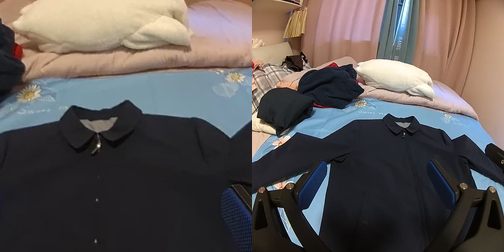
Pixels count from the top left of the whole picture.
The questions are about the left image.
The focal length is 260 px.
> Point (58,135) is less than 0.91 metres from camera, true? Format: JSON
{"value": true}
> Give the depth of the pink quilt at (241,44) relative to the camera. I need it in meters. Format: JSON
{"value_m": 0.743}
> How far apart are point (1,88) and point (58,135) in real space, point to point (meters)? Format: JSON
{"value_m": 0.247}
